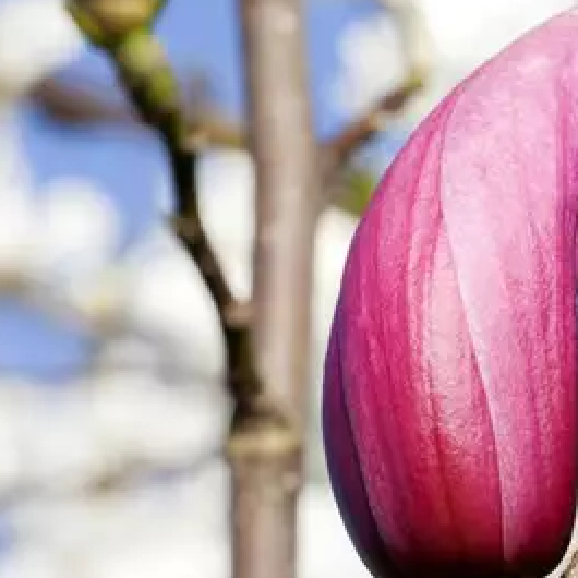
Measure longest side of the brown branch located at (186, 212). 5.7 cm.
